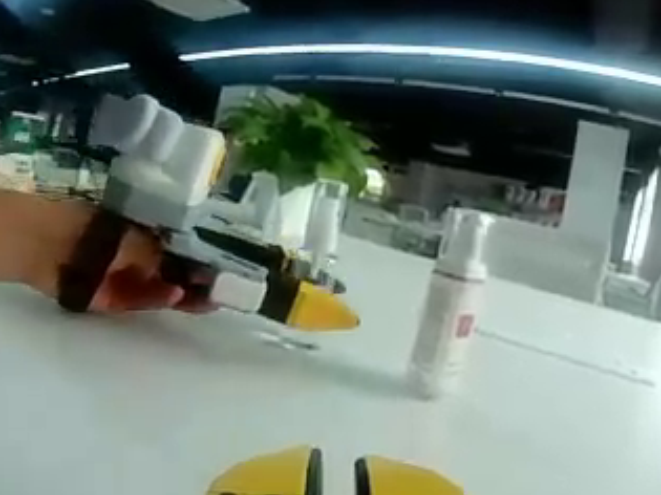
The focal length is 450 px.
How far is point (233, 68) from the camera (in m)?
4.97
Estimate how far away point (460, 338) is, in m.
0.27
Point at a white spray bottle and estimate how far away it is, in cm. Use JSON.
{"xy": [443, 303], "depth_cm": 26.9}
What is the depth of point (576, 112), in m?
4.63
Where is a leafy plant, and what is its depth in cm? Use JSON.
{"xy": [299, 139], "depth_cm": 89.6}
